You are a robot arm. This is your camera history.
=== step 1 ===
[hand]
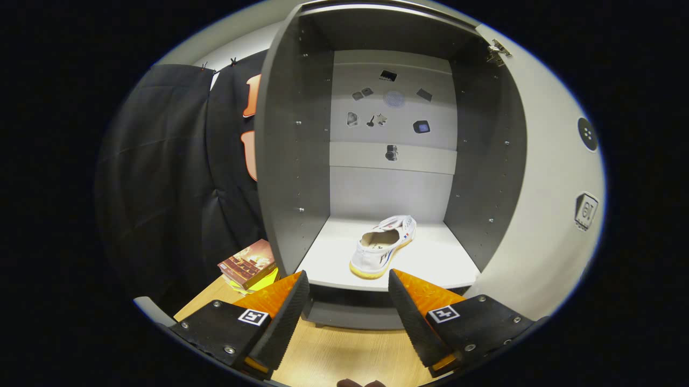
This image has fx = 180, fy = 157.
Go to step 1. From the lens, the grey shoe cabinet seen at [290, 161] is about 24.8 centimeters away.
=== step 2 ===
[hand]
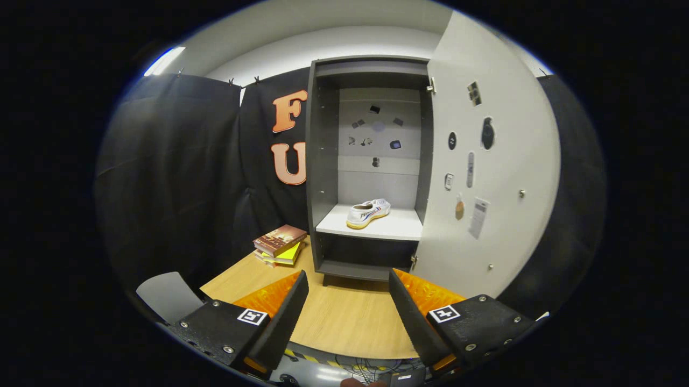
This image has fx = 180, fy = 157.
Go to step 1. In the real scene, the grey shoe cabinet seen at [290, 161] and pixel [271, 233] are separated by 12.2 centimeters, point to point.
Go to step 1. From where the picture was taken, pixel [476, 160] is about 30.1 centimeters away.
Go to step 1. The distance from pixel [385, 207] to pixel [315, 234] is 21.5 centimeters.
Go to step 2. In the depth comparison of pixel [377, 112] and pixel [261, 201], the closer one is pixel [377, 112].
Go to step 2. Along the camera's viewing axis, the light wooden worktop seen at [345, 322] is 45.3 centimeters out.
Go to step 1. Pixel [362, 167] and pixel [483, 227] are 34.0 centimeters apart.
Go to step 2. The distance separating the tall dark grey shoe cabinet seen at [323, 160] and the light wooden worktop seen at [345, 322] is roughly 64.1 centimeters.
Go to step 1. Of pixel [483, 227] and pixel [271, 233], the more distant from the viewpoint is pixel [483, 227].
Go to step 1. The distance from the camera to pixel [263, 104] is 15.7 centimeters.
